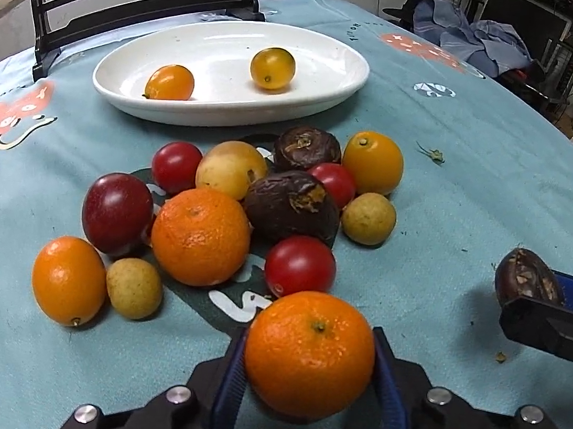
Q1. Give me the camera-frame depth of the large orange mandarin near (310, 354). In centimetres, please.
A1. Roughly 9.2 cm.

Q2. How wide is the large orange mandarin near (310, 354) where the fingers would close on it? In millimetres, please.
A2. Just about 43 mm.

